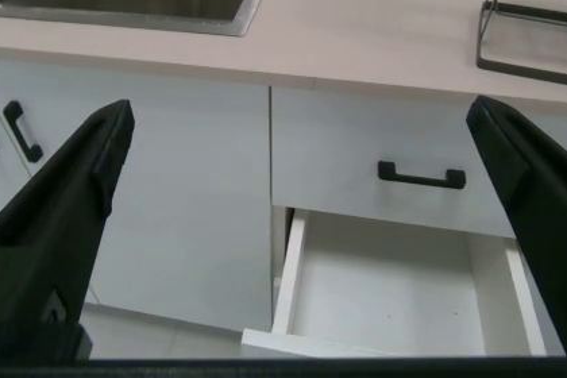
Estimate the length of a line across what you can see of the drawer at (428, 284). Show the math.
Real size ≈ 32.7 cm
Opposite edges: (281, 284), (527, 284)
Size in pixels = 527 − 281 = 246 px
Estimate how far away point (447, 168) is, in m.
0.532
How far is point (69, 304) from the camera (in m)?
0.088
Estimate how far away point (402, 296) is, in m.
0.719
